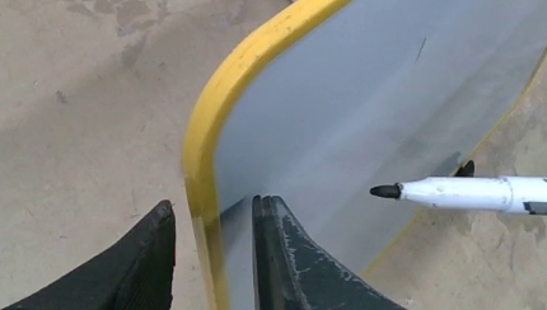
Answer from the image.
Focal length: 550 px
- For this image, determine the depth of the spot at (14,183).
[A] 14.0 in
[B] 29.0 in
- A
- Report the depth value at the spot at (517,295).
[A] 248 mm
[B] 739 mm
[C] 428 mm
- C
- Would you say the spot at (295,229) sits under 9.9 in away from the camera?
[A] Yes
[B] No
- A
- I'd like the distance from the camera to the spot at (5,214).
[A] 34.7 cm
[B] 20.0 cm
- A
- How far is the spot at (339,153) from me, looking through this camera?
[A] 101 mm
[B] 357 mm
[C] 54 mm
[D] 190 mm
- D
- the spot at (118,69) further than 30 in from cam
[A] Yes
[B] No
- B
